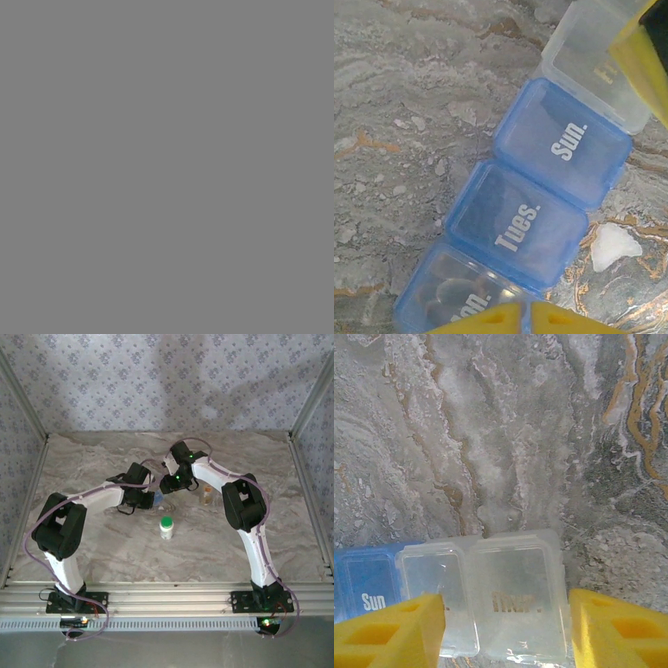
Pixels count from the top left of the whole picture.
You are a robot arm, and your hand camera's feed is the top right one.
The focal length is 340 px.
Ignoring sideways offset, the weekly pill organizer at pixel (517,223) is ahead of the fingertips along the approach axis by 2.0 cm.
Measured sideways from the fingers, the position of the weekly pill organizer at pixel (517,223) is 0.3 cm to the left.
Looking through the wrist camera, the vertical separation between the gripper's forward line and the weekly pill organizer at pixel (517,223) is 1.9 cm up.
